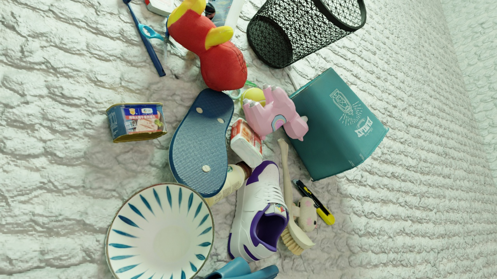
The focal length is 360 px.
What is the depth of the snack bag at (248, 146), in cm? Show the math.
Edge pixels: (231, 127), (262, 160)
True span across the view ≈ 9.9 cm
Span in the image = sqrt((262 - 231)^2 + (160 - 127)^2) = 45 px
Distance from the camera = focal length * true span / span in the image = 360 * 9.9 / 45 = 79.2 cm
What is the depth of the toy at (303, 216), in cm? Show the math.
Edge pixels: (305, 196), (305, 232)
True span across the view ≈ 8.7 cm
Span in the image = 232 - 196 = 36 px
Distance from the camera = focal length * true span / span in the image = 360 * 8.7 / 36 = 87.0 cm
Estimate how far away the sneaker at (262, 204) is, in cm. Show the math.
Edge pixels: (271, 160), (252, 261)
True span across the view ≈ 21.6 cm
Span in the image = sqrt((271 - 252)^2 + (261 - 160)^2) = 103 px
Distance from the camera = focal length * true span / span in the image = 360 * 21.6 / 103 = 75.5 cm
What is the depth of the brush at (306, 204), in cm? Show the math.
Edge pixels: (286, 142), (289, 250)
True span across the view ≈ 25.3 cm
Span in the image = sqrt((289 - 286)^2 + (250 - 142)^2) = 108 px
Distance from the camera = focal length * true span / span in the image = 360 * 25.3 / 108 = 84.3 cm
